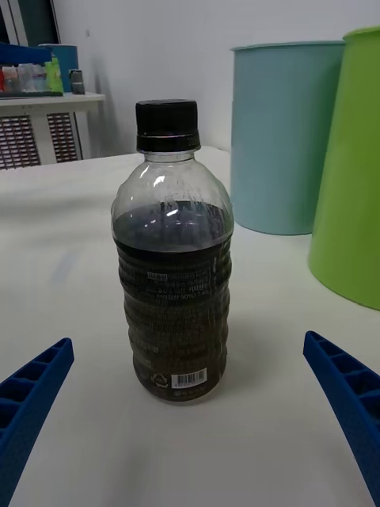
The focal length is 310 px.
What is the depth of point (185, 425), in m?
0.197
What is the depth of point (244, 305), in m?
0.299
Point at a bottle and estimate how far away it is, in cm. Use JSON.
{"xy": [172, 231], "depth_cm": 14.9}
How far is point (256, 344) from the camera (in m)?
0.255
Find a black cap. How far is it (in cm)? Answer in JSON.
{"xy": [156, 125], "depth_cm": 14.0}
